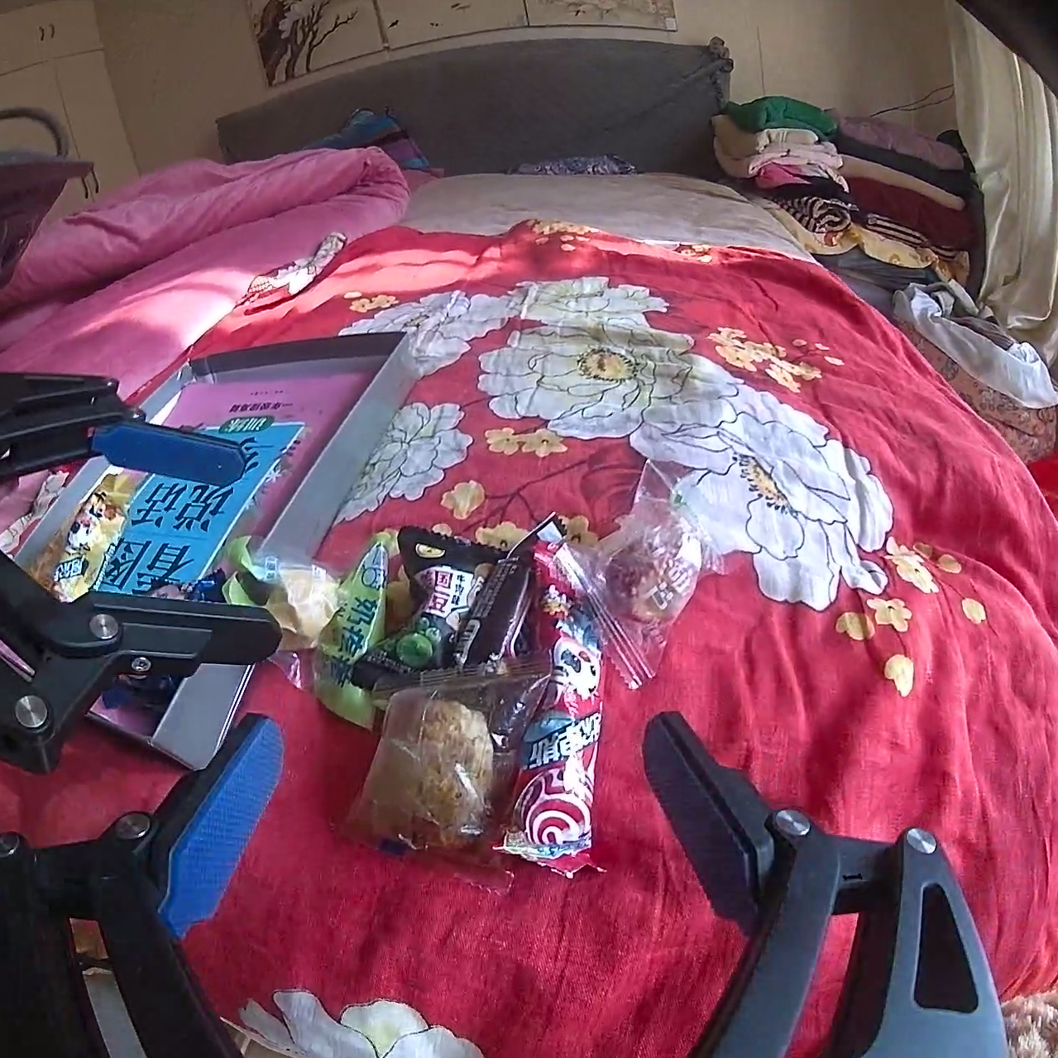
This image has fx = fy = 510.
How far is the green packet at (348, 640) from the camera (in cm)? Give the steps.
True span ≈ 6.1 cm
Edges: (340, 716), (357, 564)
Span in the image = √((357 − 340)² + (716 − 564)²) = 153 px
Distance = focal length × true span ÷ span in the image = 510 × 6.1 ÷ 153 = 20.3 cm
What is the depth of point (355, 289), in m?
0.482
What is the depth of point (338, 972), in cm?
12.4
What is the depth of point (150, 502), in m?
0.297
